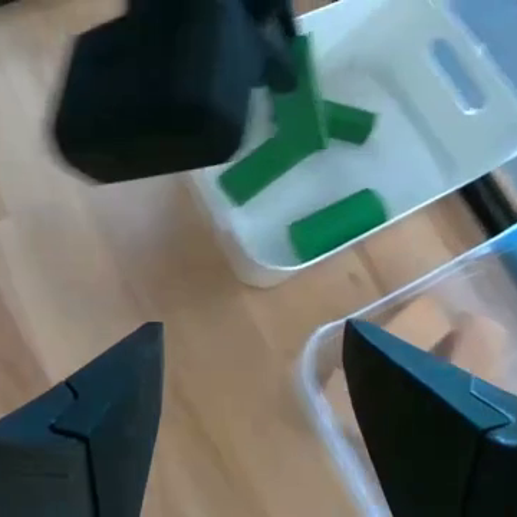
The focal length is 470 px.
Input: For alignment with the white bin located at <443, 141>, is a left correction of the hand required?
Output: No.
Input: Question for the scene: gripper goes 10 cm ahead in its facing direction — is the white bin located at <443, 141> still beyond it?
Output: Yes.
Input: Based on this wrist cam shot, is the green bar block located at <354, 216> left of where the TCP is now?
Output: No.
Input: gripper cam: up or down to line up with the white bin located at <443, 141>? Answer in a sentence.
Output: In the gripper's camera frame, the direction toward the white bin located at <443, 141> is up.
